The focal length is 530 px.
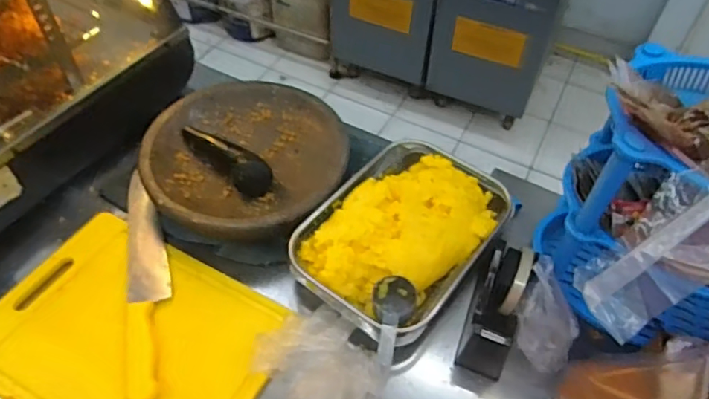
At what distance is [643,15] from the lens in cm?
219.5

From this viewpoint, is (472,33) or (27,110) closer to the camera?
(27,110)

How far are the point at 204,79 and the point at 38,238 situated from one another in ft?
1.376

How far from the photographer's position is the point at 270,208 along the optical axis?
75.2cm

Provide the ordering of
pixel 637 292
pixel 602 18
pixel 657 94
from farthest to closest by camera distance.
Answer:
pixel 602 18
pixel 657 94
pixel 637 292

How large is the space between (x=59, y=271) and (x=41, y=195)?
143 mm

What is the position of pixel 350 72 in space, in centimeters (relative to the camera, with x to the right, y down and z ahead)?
(-1.4, -58.2, 239.7)

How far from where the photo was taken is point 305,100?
865 mm

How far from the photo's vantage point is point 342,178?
0.760 meters

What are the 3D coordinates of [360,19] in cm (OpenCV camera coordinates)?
(2.6, -69.9, 202.7)

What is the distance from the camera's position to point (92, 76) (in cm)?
79.2

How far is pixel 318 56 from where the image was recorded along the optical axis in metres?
2.491

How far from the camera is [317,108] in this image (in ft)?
2.803

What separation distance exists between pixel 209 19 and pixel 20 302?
2.069 m

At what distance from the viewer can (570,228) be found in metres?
0.589

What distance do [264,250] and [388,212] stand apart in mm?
181

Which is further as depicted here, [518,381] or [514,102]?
[514,102]

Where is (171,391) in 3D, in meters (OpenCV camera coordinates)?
(-0.208, 0.219, 0.627)

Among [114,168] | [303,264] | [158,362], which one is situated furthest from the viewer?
[114,168]

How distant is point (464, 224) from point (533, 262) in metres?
0.125

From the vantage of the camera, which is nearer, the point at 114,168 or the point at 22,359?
the point at 22,359

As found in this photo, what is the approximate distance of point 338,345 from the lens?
2.091 ft

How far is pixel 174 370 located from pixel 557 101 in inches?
82.45
